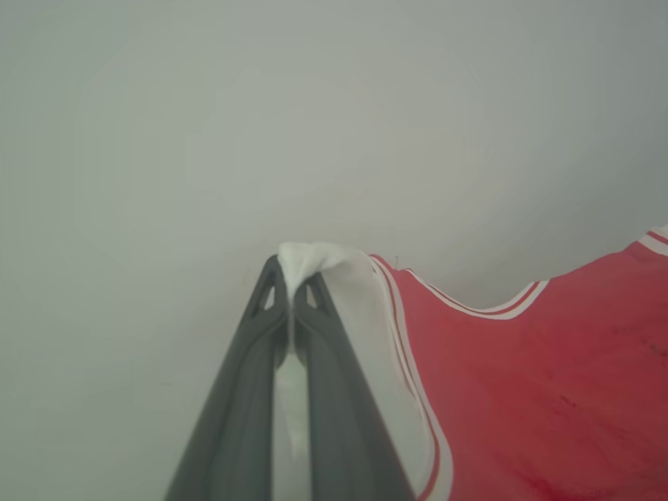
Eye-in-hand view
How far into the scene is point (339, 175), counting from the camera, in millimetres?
roughly 318 mm
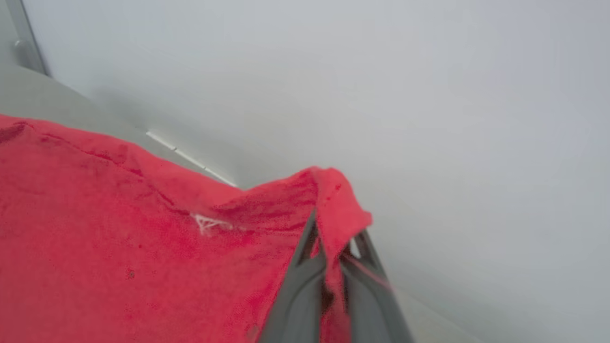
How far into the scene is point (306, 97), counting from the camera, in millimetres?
roughly 505 mm
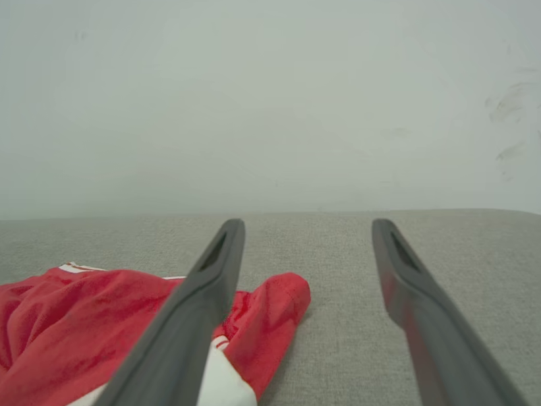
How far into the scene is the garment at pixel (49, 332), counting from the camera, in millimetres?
roughly 203 mm
